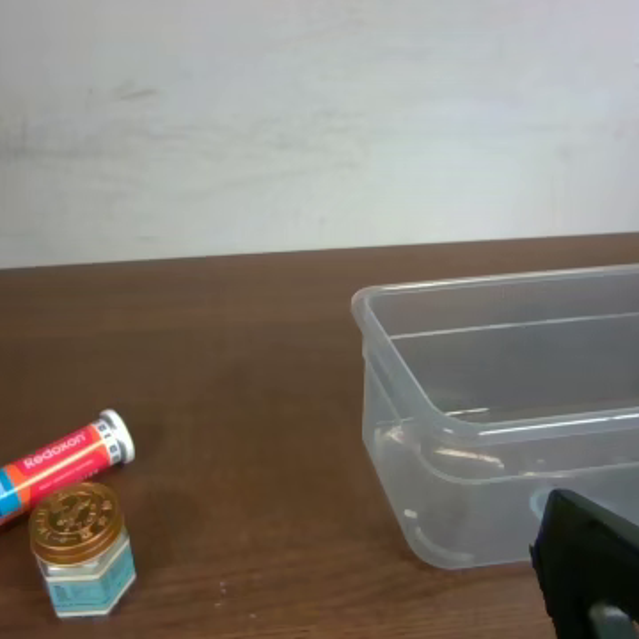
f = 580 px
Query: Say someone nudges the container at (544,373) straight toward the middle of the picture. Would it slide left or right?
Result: left
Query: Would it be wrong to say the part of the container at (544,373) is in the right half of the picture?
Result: no
